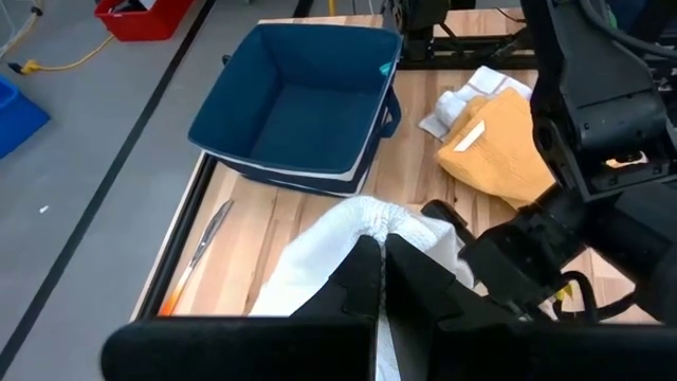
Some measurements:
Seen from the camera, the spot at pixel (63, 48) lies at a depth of 2382 mm.
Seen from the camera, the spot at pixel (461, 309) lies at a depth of 61 mm.
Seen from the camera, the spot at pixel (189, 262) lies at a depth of 567 mm.
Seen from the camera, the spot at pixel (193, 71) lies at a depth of 2023 mm.
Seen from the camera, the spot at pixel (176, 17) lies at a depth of 2273 mm.
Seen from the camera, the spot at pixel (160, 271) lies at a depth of 557 mm.
